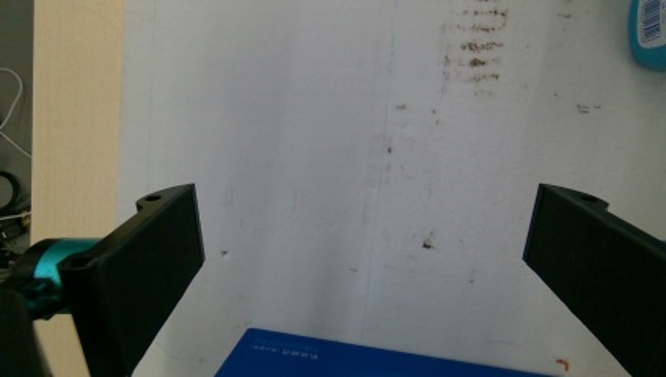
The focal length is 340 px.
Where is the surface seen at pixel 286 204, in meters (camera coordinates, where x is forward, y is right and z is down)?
(0.258, -0.035, 0.012)

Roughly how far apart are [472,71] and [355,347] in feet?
0.72

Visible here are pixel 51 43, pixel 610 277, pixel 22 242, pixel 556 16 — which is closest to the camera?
pixel 610 277

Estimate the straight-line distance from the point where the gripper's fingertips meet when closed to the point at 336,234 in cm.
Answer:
14.6

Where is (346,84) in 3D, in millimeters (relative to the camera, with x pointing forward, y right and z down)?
(248, 10, -76)

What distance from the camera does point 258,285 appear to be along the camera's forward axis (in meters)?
0.26

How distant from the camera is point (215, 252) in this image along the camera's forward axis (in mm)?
264

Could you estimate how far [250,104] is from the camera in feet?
0.83

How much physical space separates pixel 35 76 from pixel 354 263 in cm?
30.4

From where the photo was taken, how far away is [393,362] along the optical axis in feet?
0.81

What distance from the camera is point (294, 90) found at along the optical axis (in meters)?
0.25

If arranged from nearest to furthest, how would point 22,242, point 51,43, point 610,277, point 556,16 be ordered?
point 610,277
point 556,16
point 51,43
point 22,242

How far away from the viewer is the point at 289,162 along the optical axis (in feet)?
0.84

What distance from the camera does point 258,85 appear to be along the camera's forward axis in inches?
9.94

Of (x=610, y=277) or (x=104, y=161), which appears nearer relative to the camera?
(x=610, y=277)

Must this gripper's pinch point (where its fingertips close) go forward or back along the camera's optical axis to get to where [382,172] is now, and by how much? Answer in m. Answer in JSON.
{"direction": "forward", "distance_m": 0.137}

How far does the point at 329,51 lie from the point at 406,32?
0.185 ft

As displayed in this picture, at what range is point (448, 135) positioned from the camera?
246mm

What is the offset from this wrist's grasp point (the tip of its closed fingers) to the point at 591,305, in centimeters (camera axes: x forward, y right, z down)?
(-3.6, 5.0, 1.9)

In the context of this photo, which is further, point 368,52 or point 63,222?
point 63,222

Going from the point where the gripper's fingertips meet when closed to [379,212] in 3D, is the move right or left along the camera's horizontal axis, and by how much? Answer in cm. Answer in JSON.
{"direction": "right", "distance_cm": 2.5}

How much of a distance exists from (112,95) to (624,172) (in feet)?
1.29

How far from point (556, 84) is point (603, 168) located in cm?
6.9

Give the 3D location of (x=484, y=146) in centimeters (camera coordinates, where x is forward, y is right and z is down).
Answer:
(24.4, 10.9, -3.0)

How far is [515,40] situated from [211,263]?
0.909 ft

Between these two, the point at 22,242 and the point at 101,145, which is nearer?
the point at 101,145

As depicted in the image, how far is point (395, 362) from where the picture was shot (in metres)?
0.25
